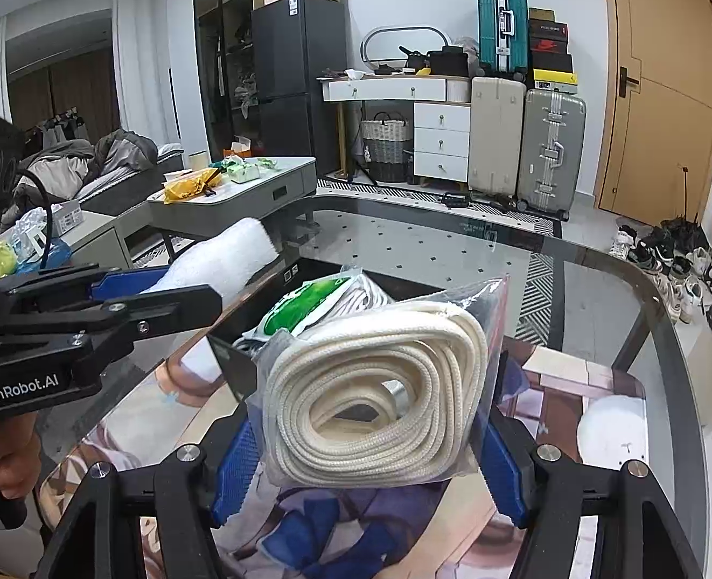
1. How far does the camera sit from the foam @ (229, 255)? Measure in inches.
About 5.9 in.
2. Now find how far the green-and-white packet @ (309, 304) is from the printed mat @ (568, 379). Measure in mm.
About 235 mm.
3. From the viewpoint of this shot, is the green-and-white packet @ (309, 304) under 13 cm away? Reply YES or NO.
NO.
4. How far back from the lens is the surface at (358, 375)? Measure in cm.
About 9.2 cm.
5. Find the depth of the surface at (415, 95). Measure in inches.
About 66.4 in.
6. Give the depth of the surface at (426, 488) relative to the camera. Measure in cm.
About 18.5 cm.
